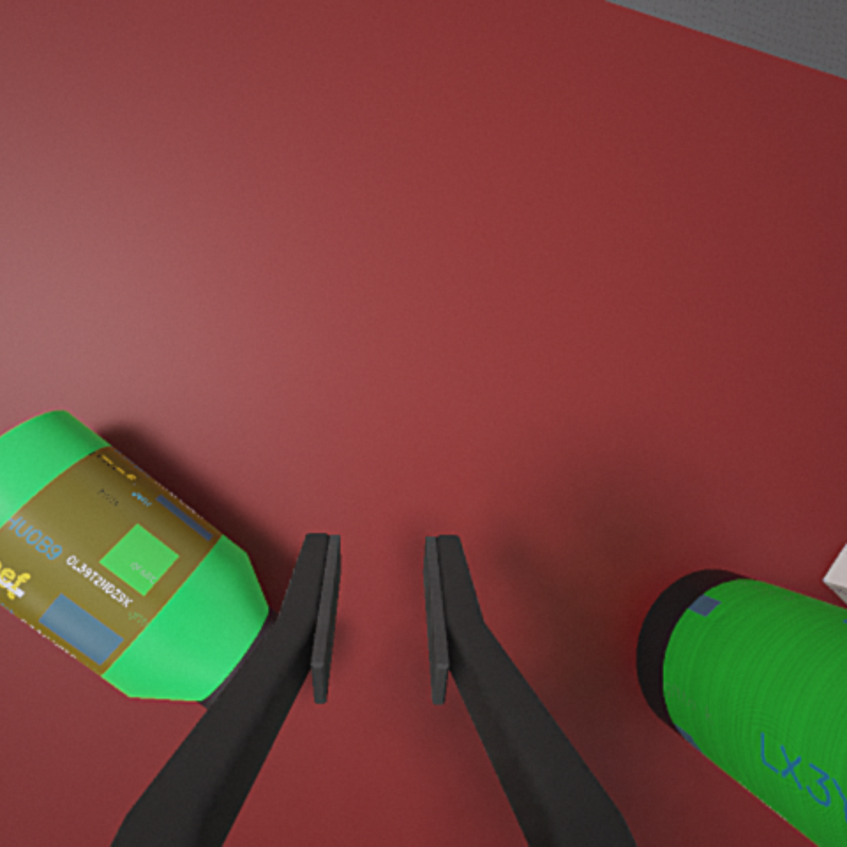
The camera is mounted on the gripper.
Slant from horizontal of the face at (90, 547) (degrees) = 18
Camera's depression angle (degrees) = 76
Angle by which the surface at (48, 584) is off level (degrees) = 12
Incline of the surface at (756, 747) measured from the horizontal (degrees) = 90
